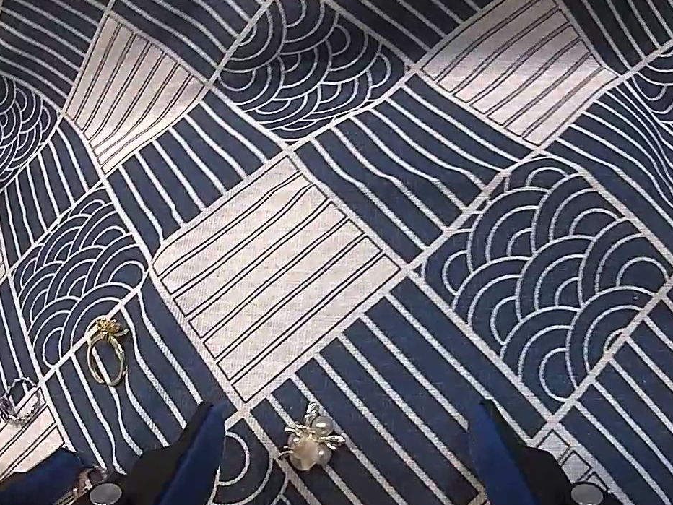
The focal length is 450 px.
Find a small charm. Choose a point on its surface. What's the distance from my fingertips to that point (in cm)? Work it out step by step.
Where the fingertips would meet: at (346, 412), depth ≈ 12.9 cm
Small charm: at (315, 437), depth ≈ 13.8 cm
Forward = object depth - fingertip depth = 13.8 - 12.9 = 0.9 cm
Right of the fingertips ≈ -1.0 cm
Down from the fingertips ≈ 1.1 cm
Total distance = sqrt(forward^2 + right^2 + down^2) = sqrt(0.9^2 + (-1.0)^2 + 1.1^2) = 1.7 cm
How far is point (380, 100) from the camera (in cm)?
19.3
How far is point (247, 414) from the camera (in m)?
0.145
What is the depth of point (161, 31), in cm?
18.5
